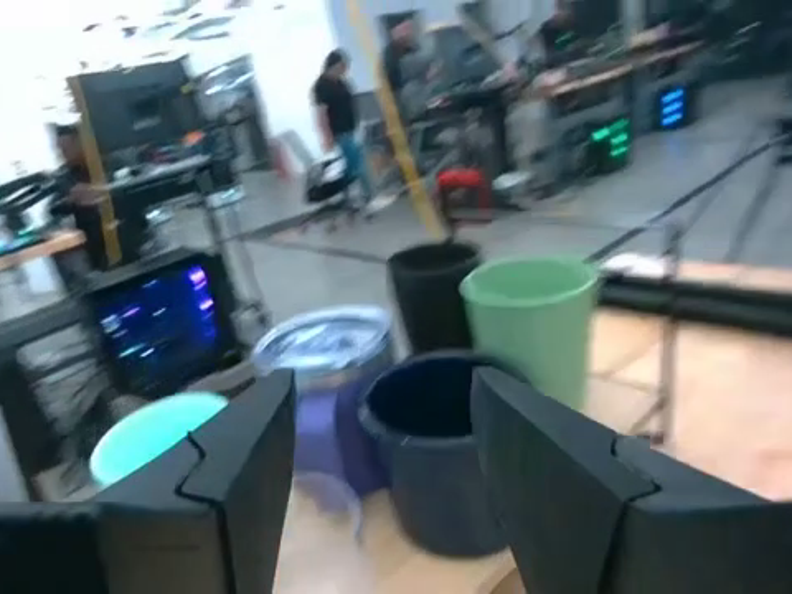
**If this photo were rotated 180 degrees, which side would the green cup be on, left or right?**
left

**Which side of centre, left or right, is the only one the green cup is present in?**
right

